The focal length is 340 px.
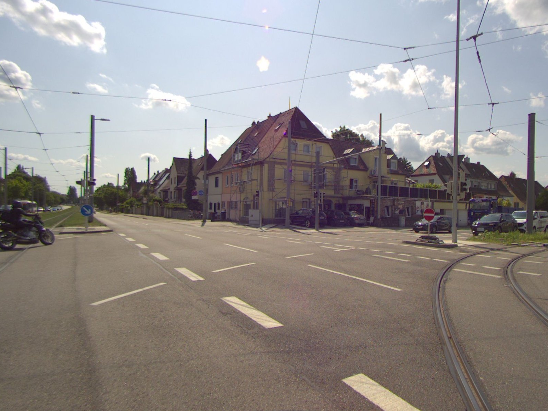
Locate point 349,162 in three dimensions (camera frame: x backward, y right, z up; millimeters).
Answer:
(-39714, 9007, 4937)

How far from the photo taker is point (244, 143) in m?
42.5

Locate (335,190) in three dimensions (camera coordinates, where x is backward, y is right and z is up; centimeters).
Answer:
(-3889, 719, 171)

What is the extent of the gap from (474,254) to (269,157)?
1004 inches

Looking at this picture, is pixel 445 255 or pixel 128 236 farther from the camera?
pixel 128 236

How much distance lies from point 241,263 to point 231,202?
3430 cm

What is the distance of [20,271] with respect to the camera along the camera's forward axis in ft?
23.0

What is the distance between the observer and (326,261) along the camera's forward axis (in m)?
8.56

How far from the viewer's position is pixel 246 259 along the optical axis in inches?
346

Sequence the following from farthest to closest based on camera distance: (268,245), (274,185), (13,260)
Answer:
(274,185) → (268,245) → (13,260)

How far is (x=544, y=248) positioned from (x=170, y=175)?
66.9 meters

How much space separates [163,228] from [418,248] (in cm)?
1317

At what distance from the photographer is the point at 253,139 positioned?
4165 centimetres

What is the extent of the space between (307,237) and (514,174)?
267ft

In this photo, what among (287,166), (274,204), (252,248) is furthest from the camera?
(274,204)

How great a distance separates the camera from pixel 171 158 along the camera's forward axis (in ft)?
231

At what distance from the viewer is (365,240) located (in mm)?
15088

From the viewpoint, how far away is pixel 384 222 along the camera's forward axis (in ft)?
112

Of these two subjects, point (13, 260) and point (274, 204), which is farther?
point (274, 204)

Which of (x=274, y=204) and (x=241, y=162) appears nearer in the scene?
(x=241, y=162)

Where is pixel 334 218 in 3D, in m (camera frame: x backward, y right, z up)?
(-31.58, 5.76, -1.13)

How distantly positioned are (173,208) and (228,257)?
4242cm

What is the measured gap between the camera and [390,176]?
39.2m
